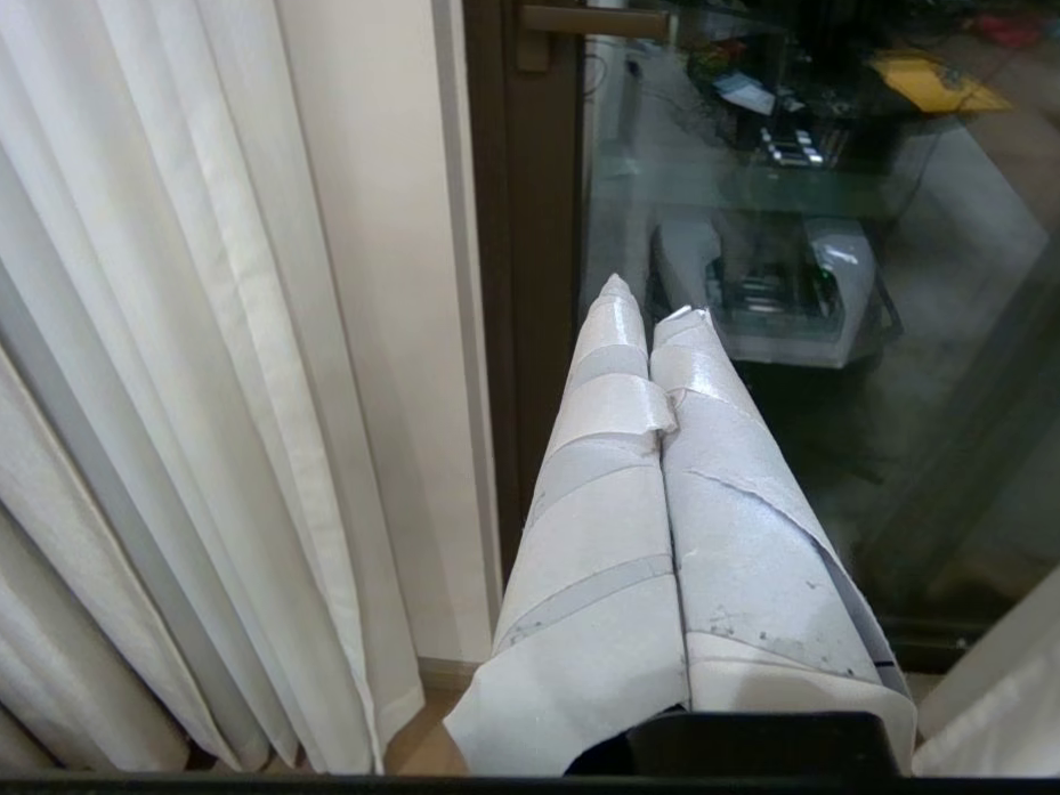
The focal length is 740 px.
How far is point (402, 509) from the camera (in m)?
0.928
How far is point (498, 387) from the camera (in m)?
0.881
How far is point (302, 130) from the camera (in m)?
0.591
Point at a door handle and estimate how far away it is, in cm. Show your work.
Location: (543, 17)
Endpoints: (517, 23), (668, 23)
Size in the image = 668 − 517 = 151 px
True size ≈ 11.7 cm
Depth = focal length × true size ÷ size in the image = 740 × 11.7 ÷ 151 = 57.3 cm
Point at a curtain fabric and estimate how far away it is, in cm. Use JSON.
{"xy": [77, 97], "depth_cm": 43.9}
